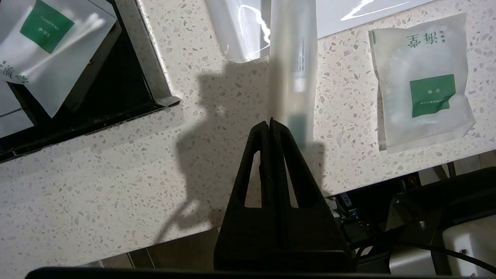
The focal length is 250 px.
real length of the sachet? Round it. About 0.09 meters
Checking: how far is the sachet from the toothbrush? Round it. About 0.09 meters
